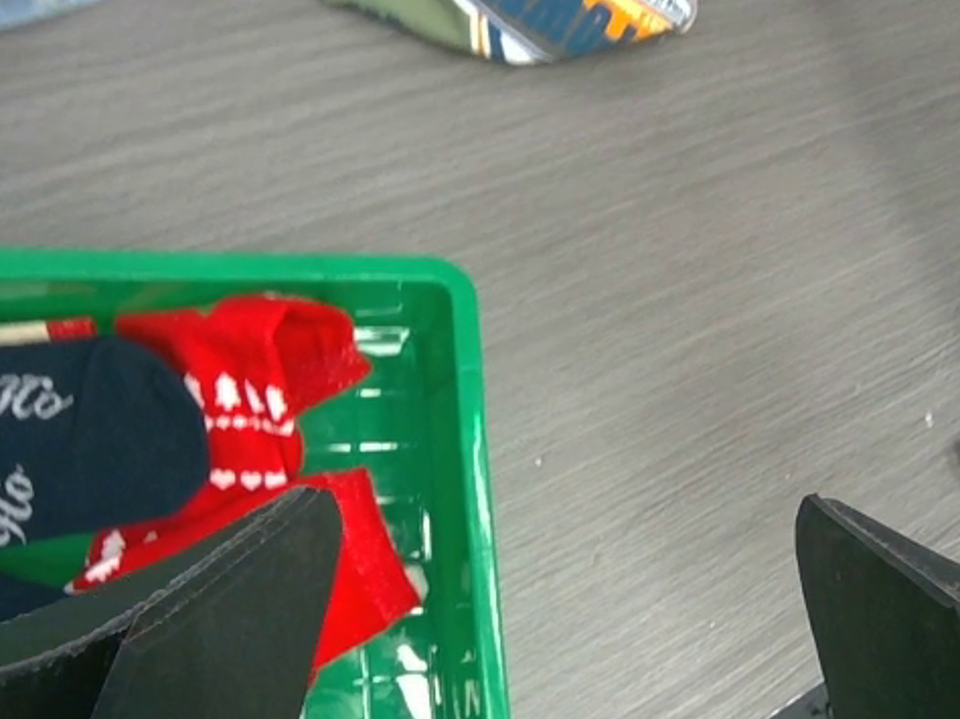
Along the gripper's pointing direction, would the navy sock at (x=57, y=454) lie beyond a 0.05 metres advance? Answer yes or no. Yes
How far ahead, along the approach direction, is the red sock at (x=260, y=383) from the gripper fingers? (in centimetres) Looks like 12.8 centimetres.
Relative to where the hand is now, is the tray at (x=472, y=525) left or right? That's left.
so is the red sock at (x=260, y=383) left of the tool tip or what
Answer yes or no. Yes
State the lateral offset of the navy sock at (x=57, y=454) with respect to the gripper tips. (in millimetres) Close to 199 millimetres to the left.
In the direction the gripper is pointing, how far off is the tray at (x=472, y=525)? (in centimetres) Something like 8.8 centimetres.
